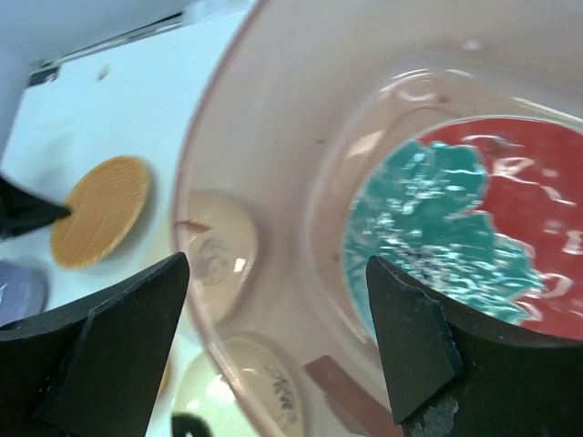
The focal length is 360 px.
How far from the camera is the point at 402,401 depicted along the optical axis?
10.4cm

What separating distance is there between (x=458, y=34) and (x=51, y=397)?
419mm

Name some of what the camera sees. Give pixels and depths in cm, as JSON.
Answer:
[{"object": "teal flower", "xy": [455, 228], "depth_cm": 28.5}, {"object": "pinkish plastic bin", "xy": [273, 137], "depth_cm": 42.2}]

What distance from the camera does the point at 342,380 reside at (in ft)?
0.833

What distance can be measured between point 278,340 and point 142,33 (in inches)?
23.09

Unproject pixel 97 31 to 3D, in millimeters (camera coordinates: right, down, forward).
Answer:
(-368, -365, 669)

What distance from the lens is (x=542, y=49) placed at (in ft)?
1.027

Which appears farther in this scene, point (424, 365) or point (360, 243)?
point (360, 243)

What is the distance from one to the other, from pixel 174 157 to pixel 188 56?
168 mm

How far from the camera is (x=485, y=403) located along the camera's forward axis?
0.061 meters

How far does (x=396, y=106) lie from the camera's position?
14.24 inches

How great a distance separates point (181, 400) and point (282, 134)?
31.5cm

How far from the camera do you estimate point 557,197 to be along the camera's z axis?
0.840 feet

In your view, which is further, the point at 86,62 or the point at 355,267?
the point at 86,62

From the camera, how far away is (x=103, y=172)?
1.728 ft

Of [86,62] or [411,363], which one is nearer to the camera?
[411,363]

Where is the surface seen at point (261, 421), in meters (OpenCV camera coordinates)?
(-0.015, 0.100, 0.180)

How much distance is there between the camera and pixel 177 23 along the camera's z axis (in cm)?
58.6
